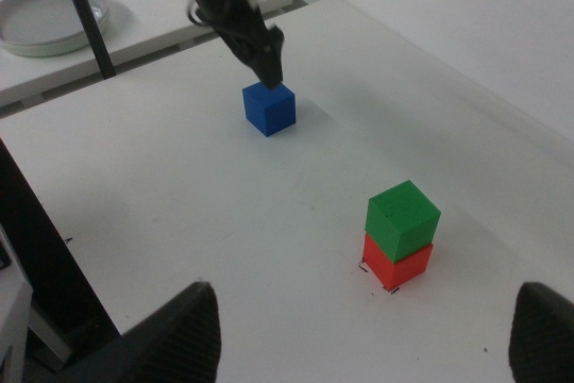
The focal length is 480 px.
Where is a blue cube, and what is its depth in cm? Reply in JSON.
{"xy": [270, 102], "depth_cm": 61.5}
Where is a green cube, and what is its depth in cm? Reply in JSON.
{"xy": [402, 216], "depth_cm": 44.2}
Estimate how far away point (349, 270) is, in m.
0.52
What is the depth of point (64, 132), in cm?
63.6
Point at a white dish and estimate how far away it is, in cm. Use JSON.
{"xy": [40, 28], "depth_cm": 77.2}
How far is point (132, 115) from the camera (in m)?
0.67
